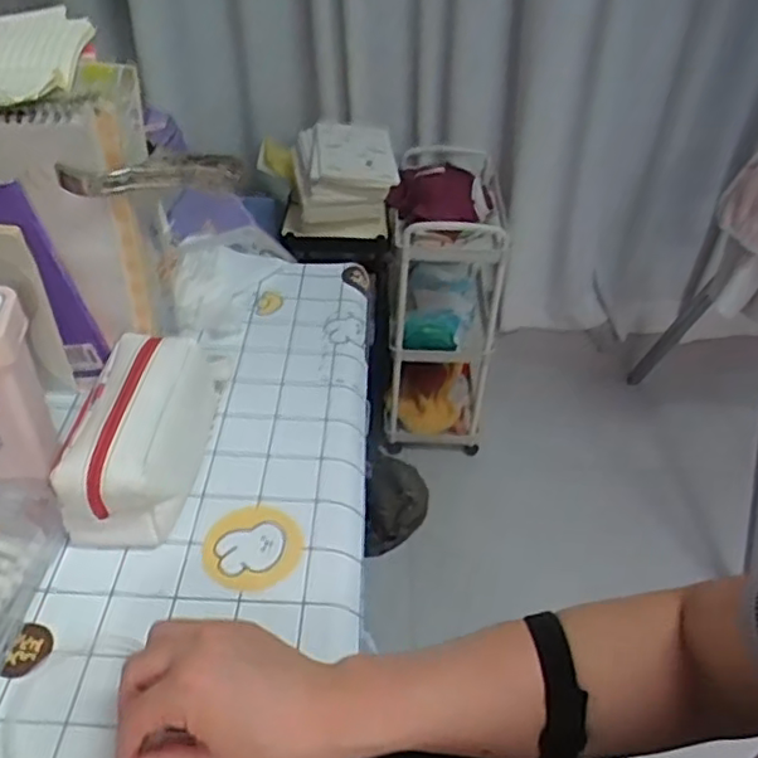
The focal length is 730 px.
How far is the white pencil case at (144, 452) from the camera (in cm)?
62.9
